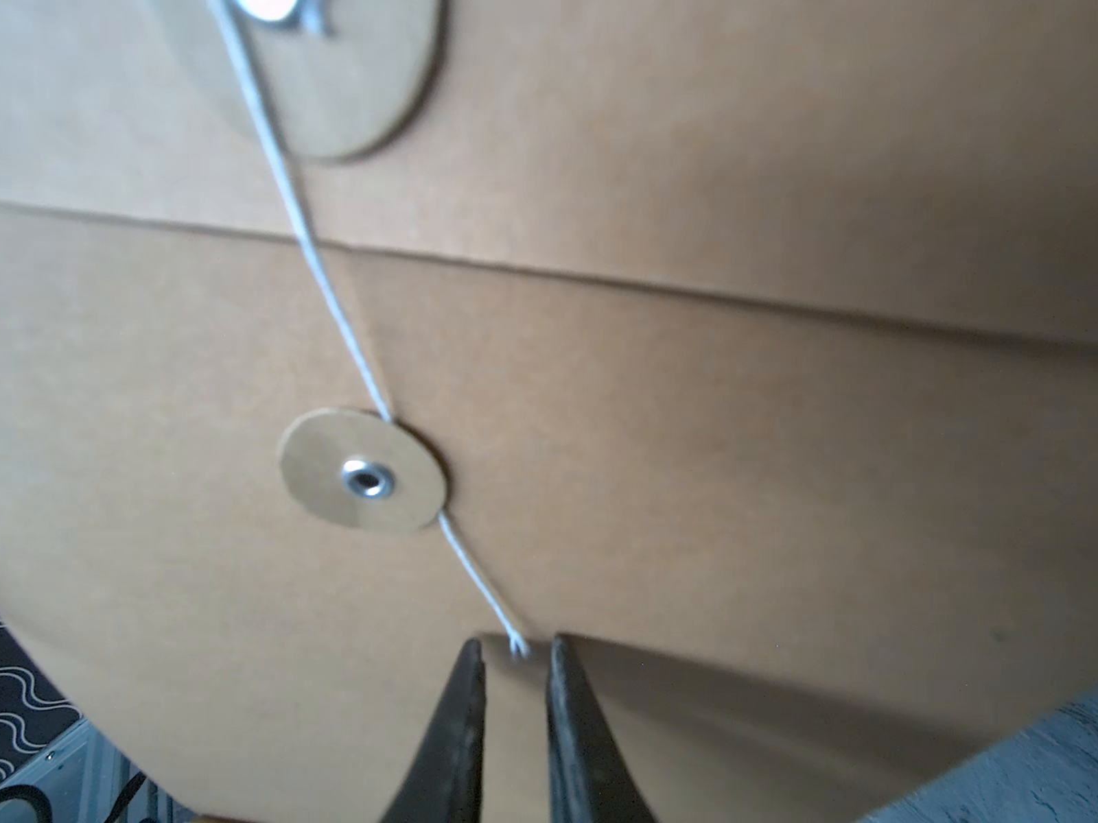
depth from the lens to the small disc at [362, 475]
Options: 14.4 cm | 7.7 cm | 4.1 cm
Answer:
7.7 cm
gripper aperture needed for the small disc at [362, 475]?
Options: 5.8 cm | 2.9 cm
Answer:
2.9 cm
